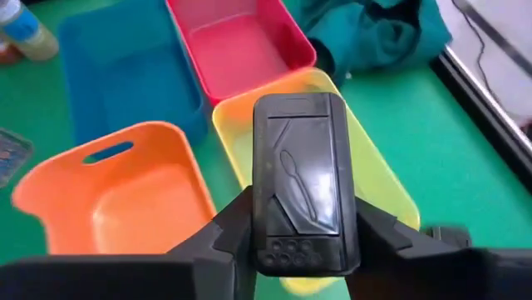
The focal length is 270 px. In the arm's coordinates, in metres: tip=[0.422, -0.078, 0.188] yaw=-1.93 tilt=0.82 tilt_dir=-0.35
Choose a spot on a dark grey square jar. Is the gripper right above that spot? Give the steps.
Dark grey square jar: pixel (303, 178)
Going straight down, the gripper lands at: (295, 197)
Offset right in the image ≈ 0.000 m
Offset up in the image ≈ -0.003 m
Image right, in the arm's axes = (cos(yaw), sin(yaw)) = (cos(-1.93), sin(-1.93)) = (-0.352, -0.936)
Image up, in the arm's axes = (-sin(yaw), cos(yaw)) = (0.936, -0.352)
Move = offset right * image right + offset up * image up = 0.000 * (-0.352, -0.936) + (-0.003) * (0.936, -0.352) = (-0.003, 0.001) m
Goal = tip + move = (0.422, -0.078) + (-0.003, 0.001) = (0.419, -0.077) m
Distance to move = sqrt((-0.003)^2 + 0.001^2) = 0.003 m
Lined up (within 0.02 m)? 0.003 < 0.02, so yes
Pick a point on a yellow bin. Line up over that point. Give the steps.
Yellow bin: pixel (382, 187)
Going straight down, the gripper lands at: (295, 197)
Offset right in the image ≈ 0.097 m
Offset up in the image ≈ 0.052 m
Image right, in the arm's axes = (cos(yaw), sin(yaw)) = (cos(-1.93), sin(-1.93)) = (-0.352, -0.936)
Image up, in the arm's axes = (-sin(yaw), cos(yaw)) = (0.936, -0.352)
Move = offset right * image right + offset up * image up = 0.097 * (-0.352, -0.936) + 0.052 * (0.936, -0.352) = (0.015, -0.109) m
Goal = tip + move = (0.422, -0.078) + (0.015, -0.109) = (0.437, -0.187) m
Distance to move = sqrt(0.015^2 + (-0.109)^2) = 0.110 m
Already lined up (within 0.02 m)? 0.110 >= 0.02, so no
